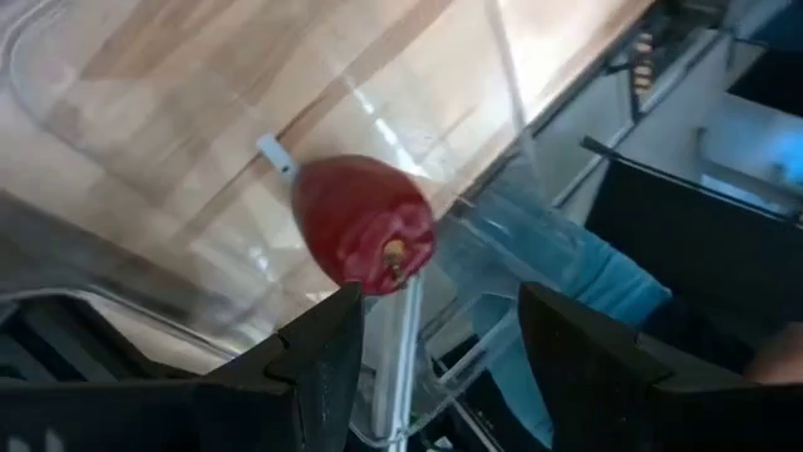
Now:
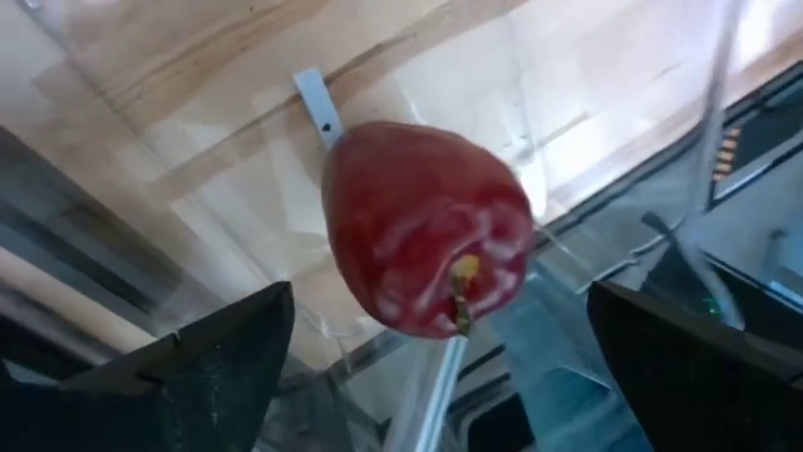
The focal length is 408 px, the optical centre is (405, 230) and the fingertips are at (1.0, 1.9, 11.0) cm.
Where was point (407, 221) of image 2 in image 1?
[352, 231]
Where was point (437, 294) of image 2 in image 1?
[379, 268]
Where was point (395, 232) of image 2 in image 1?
[347, 239]
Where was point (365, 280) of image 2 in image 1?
[336, 270]
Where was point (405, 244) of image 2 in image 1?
[354, 244]
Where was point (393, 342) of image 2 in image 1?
[370, 303]
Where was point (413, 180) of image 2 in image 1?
[351, 204]
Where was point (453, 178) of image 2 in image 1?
[374, 198]
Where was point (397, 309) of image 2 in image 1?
[359, 282]
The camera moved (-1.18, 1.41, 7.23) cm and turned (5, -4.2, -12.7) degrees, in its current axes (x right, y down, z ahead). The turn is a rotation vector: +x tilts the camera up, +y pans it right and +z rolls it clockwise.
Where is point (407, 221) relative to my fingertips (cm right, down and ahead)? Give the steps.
Match in image 1: (352, 231)
Lens distortion: small
Corrected for the turn = (352, 231) rotated by (-5, 4.2, 12.7) degrees = (379, 258)
Shift in y = 258 − 221 = 37 px
Pixels from centre = 258 − 230 = 28 px
Depth = (focal length × move down − pixels from centre × move ahead) / shift = (408 × 1.41 − 28 × 7.23) / 37 = (575.28 − 202.44) / 37 = 372.84 / 37 = 10.1 cm
Right of the camera = (x − centre x) × depth / focal length = (407 − 405) × 10.1 / 408 = 0.0 cm
Down from the camera = (y − centre y) × depth / focal length = (221 − 230) × 10.1 / 408 = -0.2 cm
Offset = (right, down, depth) − fingertips = (0.0, -0.2, 10.1) − (1.0, 1.9, 11.0) = (-1.0, -2.1, -0.9) cm
Between the fingers? no
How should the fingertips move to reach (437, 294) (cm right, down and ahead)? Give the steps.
Match in image 1: (379, 268)
Lens distortion: small
Corrected for the turn = (379, 268) rotated by (-5, 4.2, 12.7) degrees = (397, 300)
Shift in x = 397 − 437 = -40 px
Pixels from centre = 397 − 405 = -8 px
Depth = (focal length × move right − pixels from centre × move ahead) / shift = (408 × (-1.18) − (-8) × 7.23) / (-40) = (-481.44 − (-57.84)) / (-40) = -423.6 / (-40) = 10.6 cm
Right of the camera = (x − centre x) × depth / focal length = (437 − 405) × 10.6 / 408 = 0.8 cm
Down from the camera = (y − centre y) × depth / focal length = (294 − 230) × 10.6 / 408 = 1.7 cm
Offset = (right, down, depth) − fingertips = (0.8, 1.7, 10.6) − (1.0, 1.9, 11.0) = (-0.2, -0.2, -0.4) cm
Between the fingers? yes
